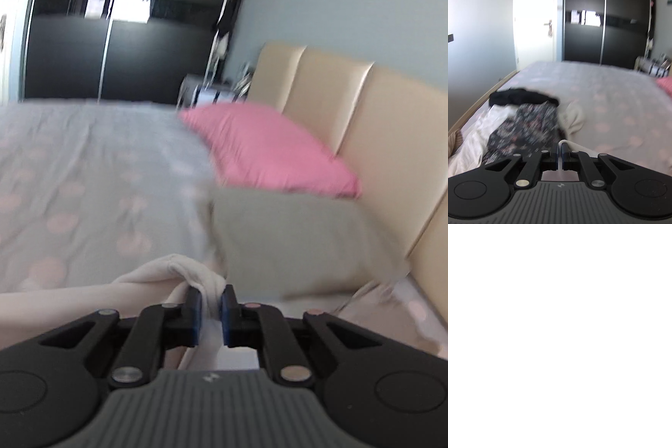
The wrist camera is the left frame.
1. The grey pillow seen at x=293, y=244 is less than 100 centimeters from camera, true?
yes
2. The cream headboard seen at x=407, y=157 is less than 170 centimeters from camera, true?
yes
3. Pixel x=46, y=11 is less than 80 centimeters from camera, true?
no
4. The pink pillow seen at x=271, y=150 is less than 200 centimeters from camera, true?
yes
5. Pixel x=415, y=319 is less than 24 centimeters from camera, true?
no
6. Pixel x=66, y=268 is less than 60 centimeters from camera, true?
yes
